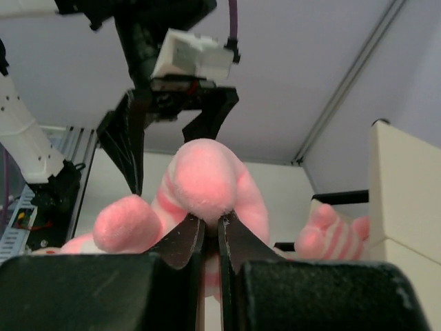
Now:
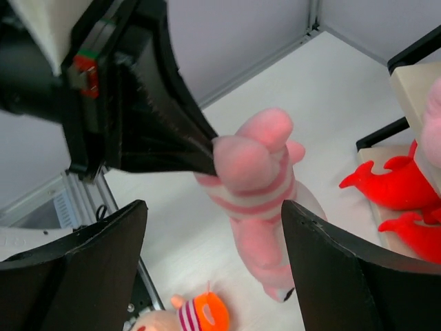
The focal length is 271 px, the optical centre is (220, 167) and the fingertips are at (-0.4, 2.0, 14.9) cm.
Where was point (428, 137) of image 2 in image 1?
[300, 235]
